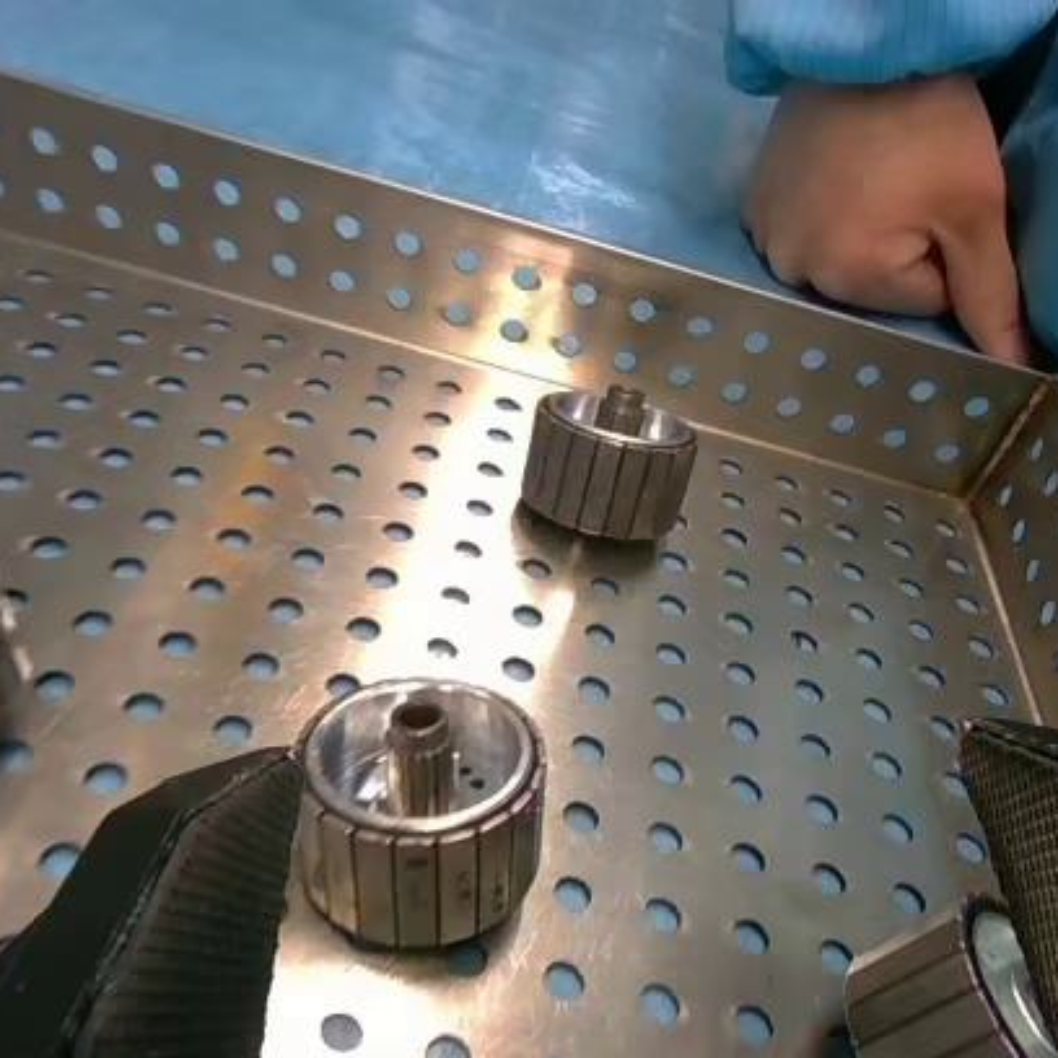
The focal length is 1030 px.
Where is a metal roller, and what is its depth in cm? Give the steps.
Location: (423, 771)
Endpoints: (421, 680), (421, 945)
Apparent size = 945 − 680 = 265 px
Physical size ≈ 4.0 cm
Distance from the camera = focal length × physical size / apparent size = 1030 × 4.0 / 265 = 15.5 cm
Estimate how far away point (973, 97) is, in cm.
34.4
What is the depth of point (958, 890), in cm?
19.1
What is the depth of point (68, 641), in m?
0.181
